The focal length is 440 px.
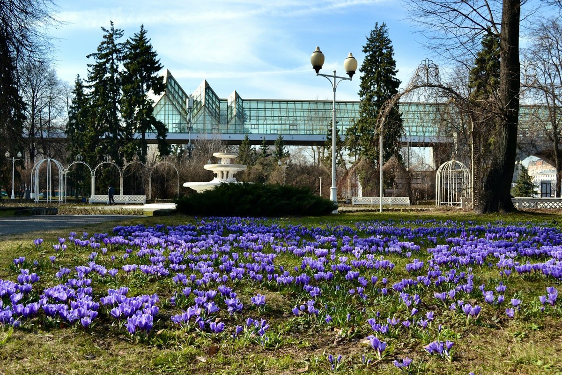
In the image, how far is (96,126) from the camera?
42.5 meters

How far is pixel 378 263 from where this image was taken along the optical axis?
5.11 metres

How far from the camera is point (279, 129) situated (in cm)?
7481

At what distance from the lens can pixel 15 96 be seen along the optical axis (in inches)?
603

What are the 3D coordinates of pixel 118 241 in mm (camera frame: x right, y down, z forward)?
(-2513, 835, 6832)

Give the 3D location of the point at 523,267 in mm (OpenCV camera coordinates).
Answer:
(2642, 869, 4812)

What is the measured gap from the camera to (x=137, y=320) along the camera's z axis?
334 centimetres

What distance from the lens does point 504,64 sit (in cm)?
1443

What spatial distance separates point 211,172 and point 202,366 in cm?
4186

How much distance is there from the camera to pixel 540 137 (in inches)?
1777

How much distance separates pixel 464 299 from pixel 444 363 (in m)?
1.29

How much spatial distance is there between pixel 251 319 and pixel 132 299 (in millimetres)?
1068

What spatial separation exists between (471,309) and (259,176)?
43330 millimetres

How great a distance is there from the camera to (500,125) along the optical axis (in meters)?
14.5

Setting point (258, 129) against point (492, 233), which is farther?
point (258, 129)

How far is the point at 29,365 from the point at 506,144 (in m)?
14.6

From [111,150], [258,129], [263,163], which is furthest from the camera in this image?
[258,129]

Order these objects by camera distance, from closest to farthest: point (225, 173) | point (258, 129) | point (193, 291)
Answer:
point (193, 291) → point (225, 173) → point (258, 129)

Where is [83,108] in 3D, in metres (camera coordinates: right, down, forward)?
(-20.34, -8.16, 45.47)

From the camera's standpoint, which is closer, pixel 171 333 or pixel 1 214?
pixel 171 333

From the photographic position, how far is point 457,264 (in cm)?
533

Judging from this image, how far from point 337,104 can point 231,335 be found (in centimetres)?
7589

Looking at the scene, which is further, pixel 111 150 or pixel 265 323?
pixel 111 150
